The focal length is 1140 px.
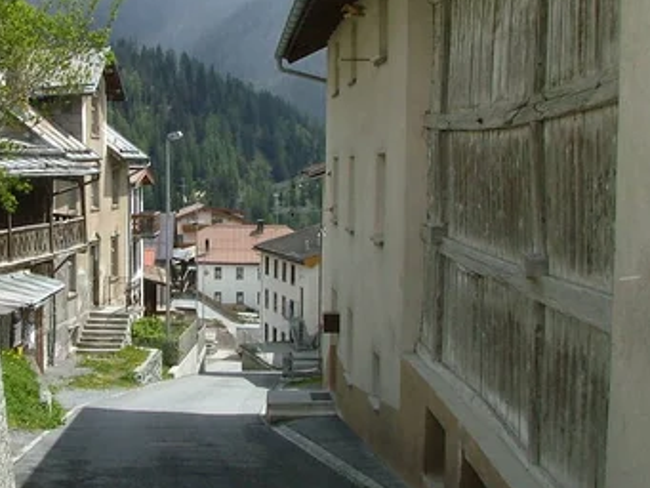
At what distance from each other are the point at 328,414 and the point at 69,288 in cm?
1344

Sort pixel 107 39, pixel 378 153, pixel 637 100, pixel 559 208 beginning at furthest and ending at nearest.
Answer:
1. pixel 107 39
2. pixel 378 153
3. pixel 559 208
4. pixel 637 100

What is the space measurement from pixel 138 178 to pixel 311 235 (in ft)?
56.0

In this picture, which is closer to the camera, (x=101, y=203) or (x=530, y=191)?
(x=530, y=191)

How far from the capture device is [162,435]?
17.8 m

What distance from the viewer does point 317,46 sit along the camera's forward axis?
2295 cm

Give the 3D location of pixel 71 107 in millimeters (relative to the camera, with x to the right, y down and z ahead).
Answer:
(-7078, -3812, 31365)

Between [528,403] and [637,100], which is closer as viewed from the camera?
[637,100]

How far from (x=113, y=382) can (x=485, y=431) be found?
19.8 m

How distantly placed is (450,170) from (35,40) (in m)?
9.99

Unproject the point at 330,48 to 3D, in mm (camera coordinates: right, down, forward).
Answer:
(103, -3720, 21726)

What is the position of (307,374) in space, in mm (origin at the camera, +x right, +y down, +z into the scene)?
(-491, 3709, 32261)

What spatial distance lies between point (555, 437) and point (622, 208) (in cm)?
238

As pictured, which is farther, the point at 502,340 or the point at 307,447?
the point at 307,447

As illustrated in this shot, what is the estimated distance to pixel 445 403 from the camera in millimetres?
10986

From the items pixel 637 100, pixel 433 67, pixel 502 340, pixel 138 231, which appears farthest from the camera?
pixel 138 231

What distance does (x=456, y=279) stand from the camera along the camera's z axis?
11.5 m

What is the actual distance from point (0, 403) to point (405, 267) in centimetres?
477

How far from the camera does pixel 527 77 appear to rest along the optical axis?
8.90 metres

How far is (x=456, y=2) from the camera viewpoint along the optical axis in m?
11.7

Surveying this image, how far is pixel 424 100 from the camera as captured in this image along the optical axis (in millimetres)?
12705

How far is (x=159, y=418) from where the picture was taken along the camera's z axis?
20.8 metres

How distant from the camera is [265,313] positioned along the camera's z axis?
66.6 meters
